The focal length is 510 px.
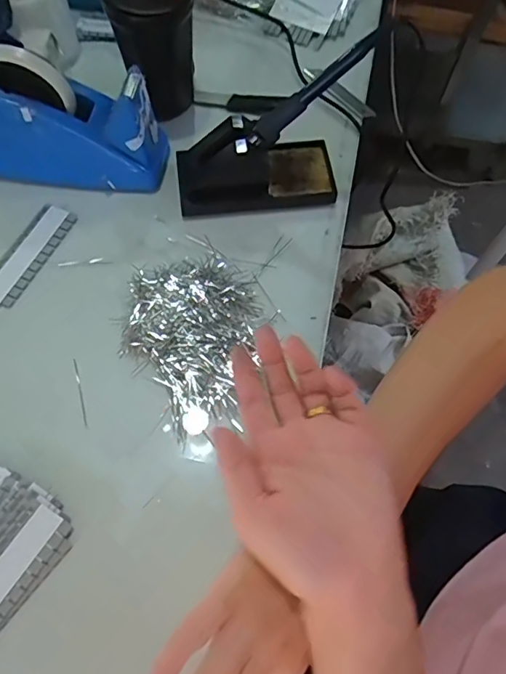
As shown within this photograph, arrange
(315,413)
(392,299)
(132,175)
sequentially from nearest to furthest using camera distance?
1. (315,413)
2. (132,175)
3. (392,299)

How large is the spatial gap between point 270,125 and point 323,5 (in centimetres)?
28.7

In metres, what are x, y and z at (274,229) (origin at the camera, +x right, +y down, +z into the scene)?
(0.022, -0.109, 0.509)

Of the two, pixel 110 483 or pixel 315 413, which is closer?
pixel 315 413

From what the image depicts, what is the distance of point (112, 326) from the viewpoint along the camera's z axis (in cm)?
46.0

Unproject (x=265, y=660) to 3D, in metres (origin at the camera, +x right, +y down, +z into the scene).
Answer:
(0.007, 0.171, 0.266)

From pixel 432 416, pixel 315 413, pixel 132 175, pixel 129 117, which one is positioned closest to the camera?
pixel 315 413

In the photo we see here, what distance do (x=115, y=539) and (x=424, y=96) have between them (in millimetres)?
1341

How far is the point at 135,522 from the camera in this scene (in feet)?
1.292

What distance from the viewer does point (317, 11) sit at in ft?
2.079

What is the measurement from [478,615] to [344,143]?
1.550 feet

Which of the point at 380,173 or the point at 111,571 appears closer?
the point at 111,571

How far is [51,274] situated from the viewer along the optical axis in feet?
1.589

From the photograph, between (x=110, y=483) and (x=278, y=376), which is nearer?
(x=278, y=376)

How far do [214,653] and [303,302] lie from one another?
30.6 centimetres

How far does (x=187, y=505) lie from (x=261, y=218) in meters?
0.284

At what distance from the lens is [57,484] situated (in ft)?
1.316

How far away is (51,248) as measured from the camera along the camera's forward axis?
0.498 meters

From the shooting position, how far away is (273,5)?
2.075 ft

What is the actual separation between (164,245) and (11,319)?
6.18 inches

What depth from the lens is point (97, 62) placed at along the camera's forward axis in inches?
23.94

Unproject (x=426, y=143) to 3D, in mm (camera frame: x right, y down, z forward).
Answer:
(497, -555, 1448)

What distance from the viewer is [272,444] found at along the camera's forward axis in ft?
0.951
